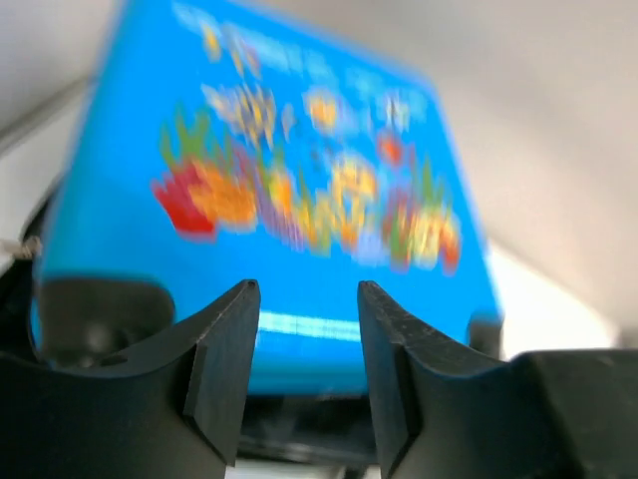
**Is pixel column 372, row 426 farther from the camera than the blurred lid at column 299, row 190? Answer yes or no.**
yes

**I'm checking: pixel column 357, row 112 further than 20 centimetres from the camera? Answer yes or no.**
yes

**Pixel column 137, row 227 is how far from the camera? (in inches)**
Pixel column 137, row 227 sits about 8.8 inches away.

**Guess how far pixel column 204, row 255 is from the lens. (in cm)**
Roughly 23.9 centimetres.

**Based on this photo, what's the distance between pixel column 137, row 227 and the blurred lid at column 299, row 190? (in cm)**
About 12.3 centimetres, straight-line.

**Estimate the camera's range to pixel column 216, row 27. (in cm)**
About 34.1 centimetres from the camera.

